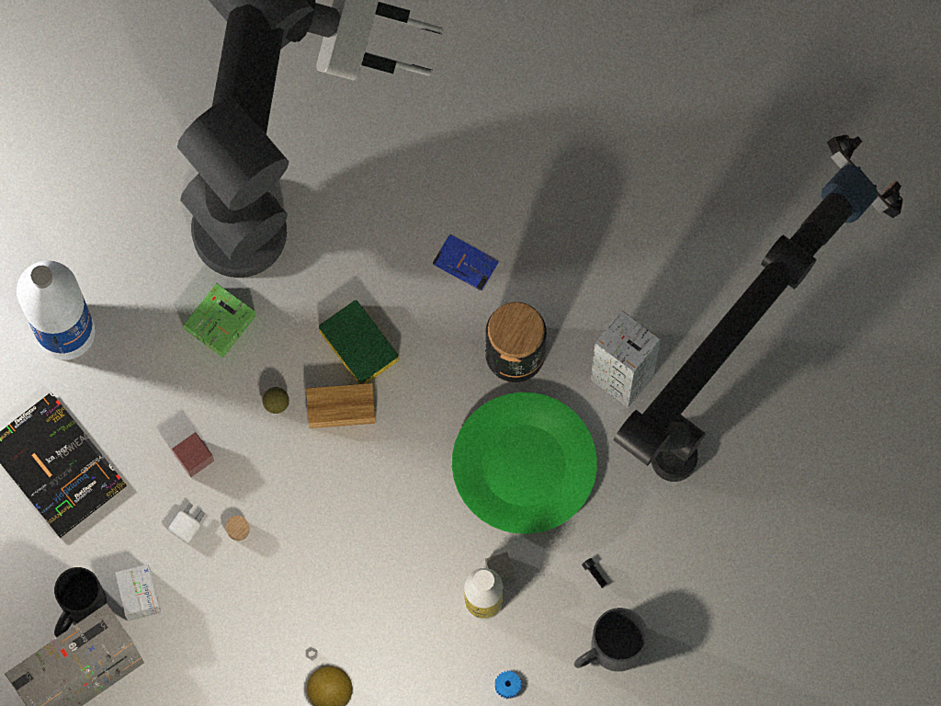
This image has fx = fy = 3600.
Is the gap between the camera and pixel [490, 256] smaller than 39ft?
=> yep
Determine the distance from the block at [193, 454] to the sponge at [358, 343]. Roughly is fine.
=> 1ft
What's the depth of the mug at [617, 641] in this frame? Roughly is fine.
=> 17ft
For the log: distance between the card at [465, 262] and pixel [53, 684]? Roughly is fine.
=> 3ft
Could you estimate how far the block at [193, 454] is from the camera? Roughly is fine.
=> 17ft
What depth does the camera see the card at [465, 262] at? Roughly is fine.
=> 18ft
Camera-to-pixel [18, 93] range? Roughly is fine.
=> 18ft
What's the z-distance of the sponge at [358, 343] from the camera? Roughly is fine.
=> 18ft
